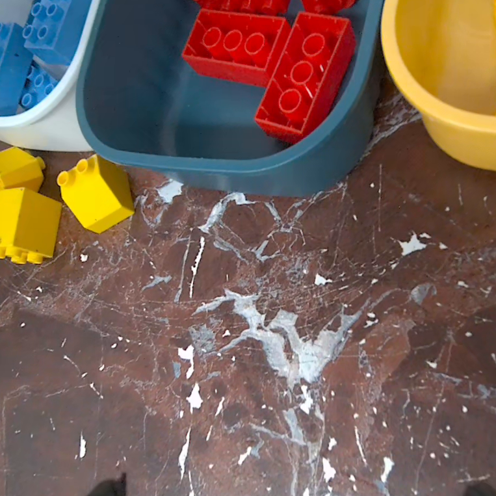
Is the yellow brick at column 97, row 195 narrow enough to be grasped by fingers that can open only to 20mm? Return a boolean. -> false
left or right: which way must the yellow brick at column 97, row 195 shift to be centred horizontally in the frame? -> right
